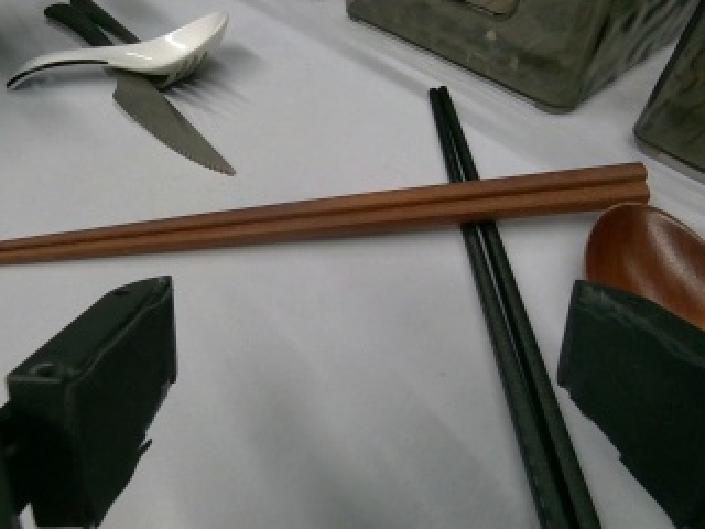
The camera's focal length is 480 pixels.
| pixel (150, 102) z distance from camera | 23.6 cm |
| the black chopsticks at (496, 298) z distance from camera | 15.5 cm |
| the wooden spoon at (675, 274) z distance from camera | 13.9 cm |
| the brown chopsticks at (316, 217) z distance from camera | 17.6 cm |
